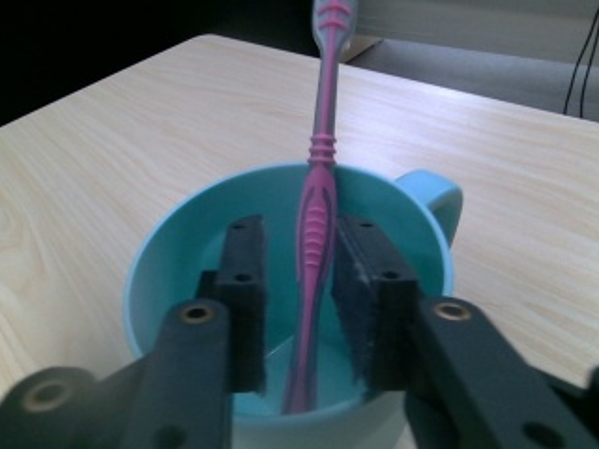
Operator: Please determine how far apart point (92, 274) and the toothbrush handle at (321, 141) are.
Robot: About 0.208 metres apart.
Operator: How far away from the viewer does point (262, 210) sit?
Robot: The camera is 0.141 metres from point (262, 210).
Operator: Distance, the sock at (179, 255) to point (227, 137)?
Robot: I can't find the sock in this picture.
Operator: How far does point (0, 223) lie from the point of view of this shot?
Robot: Looks like 0.305 metres.
